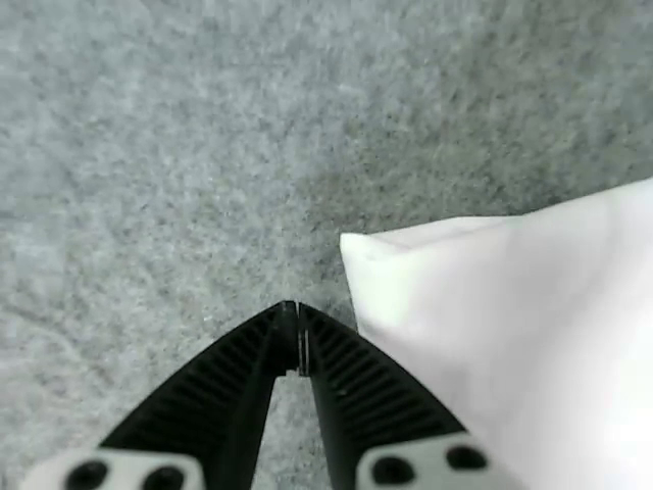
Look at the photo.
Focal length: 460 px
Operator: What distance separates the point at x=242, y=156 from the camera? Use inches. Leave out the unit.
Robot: 4.9
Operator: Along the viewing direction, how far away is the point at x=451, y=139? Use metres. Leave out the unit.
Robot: 0.126
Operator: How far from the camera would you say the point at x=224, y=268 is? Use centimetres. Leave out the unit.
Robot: 13.6
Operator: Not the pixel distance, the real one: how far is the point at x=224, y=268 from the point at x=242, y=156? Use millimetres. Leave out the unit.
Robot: 33
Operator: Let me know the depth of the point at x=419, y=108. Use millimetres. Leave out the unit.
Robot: 122
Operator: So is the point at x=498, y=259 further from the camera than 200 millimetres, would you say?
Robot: no
